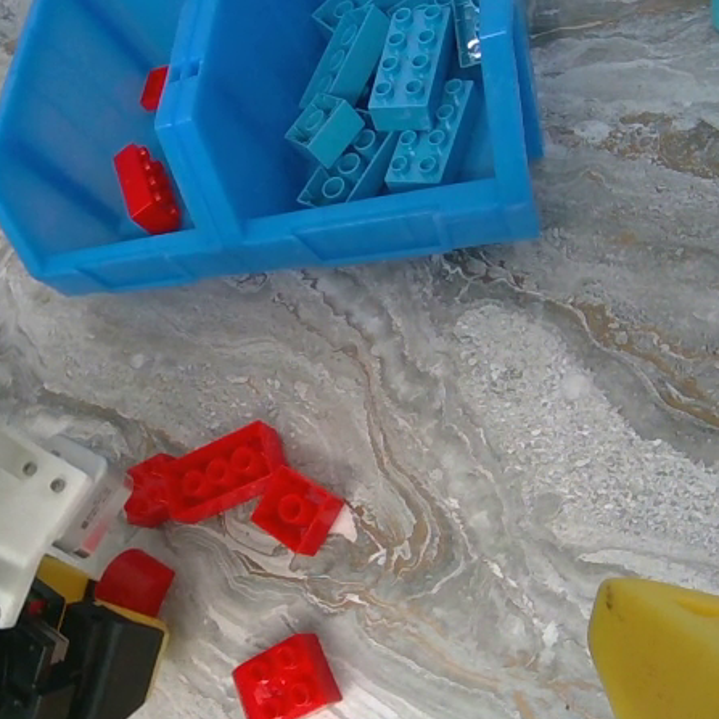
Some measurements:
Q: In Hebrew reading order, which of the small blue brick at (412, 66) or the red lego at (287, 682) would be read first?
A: the small blue brick
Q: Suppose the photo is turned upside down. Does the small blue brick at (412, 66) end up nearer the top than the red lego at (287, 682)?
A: no
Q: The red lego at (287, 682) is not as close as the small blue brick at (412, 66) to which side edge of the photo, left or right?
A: right
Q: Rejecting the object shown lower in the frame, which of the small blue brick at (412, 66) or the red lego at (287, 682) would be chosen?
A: the small blue brick
